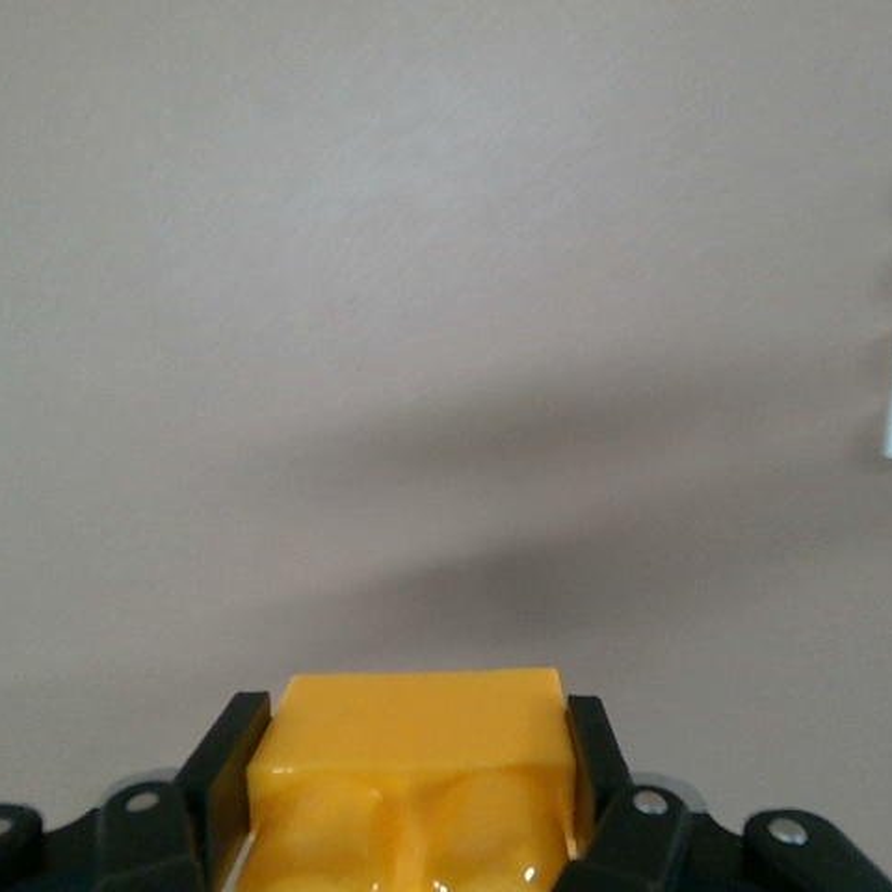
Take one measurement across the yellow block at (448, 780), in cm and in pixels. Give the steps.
Physical size: about 6.1 cm
Edges: (248, 780), (573, 780)
Size in the image = 573 - 248 = 325 px
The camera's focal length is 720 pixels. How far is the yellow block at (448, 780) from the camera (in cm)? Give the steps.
Depth = focal length * physical size / size in the image = 720 * 6.1 / 325 = 13.5 cm
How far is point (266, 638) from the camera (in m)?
0.309
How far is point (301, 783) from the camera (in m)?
0.131
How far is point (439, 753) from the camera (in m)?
0.133
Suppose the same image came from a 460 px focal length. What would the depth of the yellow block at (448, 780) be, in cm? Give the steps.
Depth = focal length * physical size / size in the image = 460 * 6.1 / 325 = 8.6 cm
